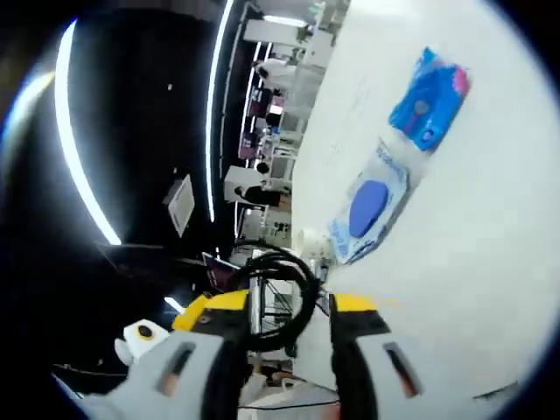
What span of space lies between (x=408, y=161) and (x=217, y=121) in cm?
500.3

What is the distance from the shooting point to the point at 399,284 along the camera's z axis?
18.6 cm

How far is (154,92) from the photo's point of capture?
1663mm

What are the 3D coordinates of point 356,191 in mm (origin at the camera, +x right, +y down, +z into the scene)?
(128, -40, 325)

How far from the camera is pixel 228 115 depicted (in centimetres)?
456.6

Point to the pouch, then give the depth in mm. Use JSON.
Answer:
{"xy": [367, 209], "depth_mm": 278}

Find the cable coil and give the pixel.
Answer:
[302,280]

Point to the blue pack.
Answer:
(429, 96)

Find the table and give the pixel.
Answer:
[490,219]

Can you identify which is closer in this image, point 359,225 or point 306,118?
point 359,225

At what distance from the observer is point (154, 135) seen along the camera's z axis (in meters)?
2.075

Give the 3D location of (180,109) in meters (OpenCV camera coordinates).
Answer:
(-1.886, -1.815, 2.462)

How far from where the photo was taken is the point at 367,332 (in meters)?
0.064

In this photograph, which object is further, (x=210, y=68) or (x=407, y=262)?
(x=210, y=68)

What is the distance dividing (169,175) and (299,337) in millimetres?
3339

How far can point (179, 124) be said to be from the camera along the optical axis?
260.8cm

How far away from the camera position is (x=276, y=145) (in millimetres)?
3636

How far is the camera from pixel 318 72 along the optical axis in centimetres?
98.7

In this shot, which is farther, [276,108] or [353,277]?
[276,108]

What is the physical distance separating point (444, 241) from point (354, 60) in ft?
1.872

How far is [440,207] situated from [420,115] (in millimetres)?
118
